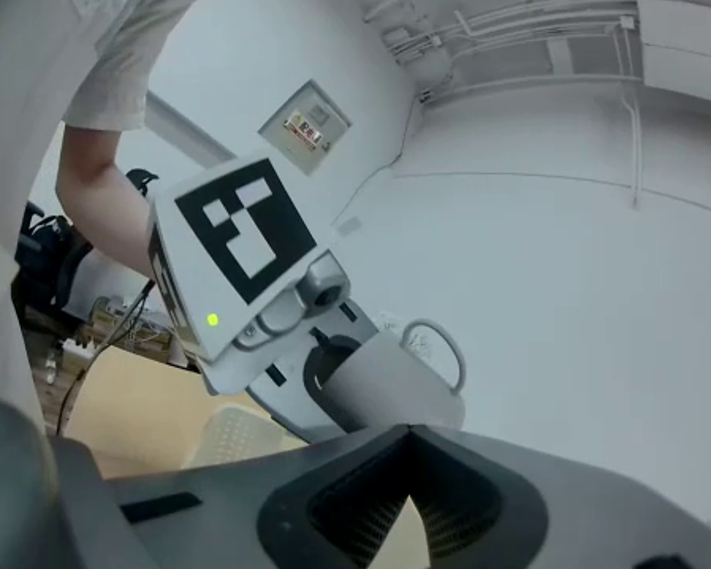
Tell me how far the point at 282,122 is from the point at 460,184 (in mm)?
1161

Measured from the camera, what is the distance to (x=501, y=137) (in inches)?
47.25

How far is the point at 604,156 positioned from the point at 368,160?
60.42 inches

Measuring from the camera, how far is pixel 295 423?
5.14 inches

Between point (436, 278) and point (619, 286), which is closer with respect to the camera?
point (619, 286)

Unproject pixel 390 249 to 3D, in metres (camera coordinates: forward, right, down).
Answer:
(1.411, 0.202, -0.209)

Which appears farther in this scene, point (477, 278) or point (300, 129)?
point (300, 129)

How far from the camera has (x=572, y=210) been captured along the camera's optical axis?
74.3 cm

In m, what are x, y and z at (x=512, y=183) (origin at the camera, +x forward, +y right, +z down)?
(1.016, 0.765, -0.541)

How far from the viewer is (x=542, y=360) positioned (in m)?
0.62

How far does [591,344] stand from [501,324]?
1.091ft

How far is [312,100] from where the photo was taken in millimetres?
1452

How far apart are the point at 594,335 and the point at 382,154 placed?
1.85m

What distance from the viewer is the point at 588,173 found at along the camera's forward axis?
29.04 inches

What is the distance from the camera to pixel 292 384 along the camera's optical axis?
0.14 meters

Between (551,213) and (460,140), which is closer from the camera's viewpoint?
(551,213)

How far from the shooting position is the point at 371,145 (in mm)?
1757

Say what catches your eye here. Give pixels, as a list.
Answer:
- cup [390, 382]
